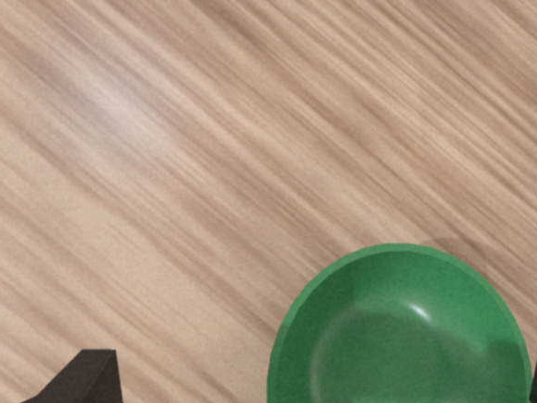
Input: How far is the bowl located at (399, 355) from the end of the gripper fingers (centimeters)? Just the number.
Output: 7.8
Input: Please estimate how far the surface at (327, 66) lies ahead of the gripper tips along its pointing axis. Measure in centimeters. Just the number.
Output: 11.7
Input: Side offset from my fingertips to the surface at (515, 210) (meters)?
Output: right by 0.100
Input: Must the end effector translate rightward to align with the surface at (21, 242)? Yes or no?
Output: No
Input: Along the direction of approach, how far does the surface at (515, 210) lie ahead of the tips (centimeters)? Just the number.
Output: 10.1
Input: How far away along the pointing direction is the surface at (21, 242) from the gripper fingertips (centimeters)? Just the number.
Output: 6.0
